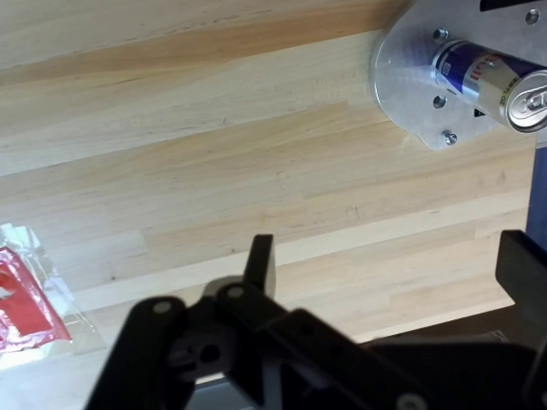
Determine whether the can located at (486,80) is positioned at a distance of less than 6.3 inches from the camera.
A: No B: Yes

A

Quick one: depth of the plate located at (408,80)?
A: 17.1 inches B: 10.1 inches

A

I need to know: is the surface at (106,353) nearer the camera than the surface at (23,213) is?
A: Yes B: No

B

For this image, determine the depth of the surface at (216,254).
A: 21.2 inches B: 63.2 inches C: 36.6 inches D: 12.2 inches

A

